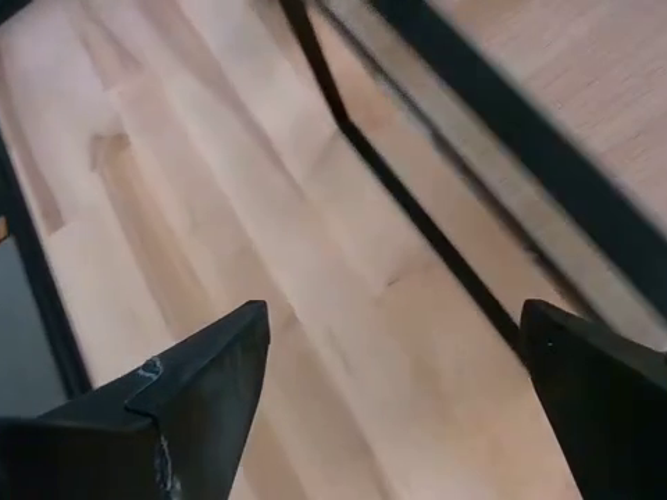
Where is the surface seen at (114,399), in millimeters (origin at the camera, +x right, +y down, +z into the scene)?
(-29, 20, 63)

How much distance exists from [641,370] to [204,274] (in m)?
0.277

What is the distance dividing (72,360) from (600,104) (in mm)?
344

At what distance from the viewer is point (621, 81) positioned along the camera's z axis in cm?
11.4

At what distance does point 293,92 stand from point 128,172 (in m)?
0.141

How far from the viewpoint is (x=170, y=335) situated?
30.5 centimetres

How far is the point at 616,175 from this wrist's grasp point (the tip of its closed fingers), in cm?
6.5

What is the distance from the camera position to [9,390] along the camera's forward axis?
1.090ft

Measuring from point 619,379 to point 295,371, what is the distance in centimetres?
22.0

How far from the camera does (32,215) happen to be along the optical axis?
0.369 metres

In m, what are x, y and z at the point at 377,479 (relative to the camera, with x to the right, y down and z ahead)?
(0.024, 0.125, 0.244)

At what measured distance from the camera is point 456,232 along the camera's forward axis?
0.876ft

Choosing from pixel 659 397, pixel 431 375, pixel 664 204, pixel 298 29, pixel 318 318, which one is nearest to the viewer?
pixel 659 397

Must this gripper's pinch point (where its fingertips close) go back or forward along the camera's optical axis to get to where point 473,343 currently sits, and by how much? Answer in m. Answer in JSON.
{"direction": "forward", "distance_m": 0.139}

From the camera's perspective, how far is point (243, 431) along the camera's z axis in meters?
0.090

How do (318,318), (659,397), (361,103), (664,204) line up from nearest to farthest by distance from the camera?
(659,397), (664,204), (318,318), (361,103)

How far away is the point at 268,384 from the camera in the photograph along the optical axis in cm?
27.6

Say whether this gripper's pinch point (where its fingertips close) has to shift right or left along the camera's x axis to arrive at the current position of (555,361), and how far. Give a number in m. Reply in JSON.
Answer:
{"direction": "right", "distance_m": 0.028}

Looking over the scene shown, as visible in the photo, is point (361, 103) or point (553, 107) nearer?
point (553, 107)

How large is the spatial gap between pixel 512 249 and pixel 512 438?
102 mm

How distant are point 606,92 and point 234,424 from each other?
121mm

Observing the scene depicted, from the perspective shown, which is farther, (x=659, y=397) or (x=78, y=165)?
(x=78, y=165)

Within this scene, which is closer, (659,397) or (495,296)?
(659,397)

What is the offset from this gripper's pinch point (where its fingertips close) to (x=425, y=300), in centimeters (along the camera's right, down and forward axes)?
(3.7, 1.2, 15.3)

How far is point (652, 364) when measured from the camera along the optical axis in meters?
0.070

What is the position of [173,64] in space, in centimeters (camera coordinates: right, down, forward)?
(-12.8, -15.0, 37.0)

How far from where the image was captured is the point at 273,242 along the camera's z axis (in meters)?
0.301
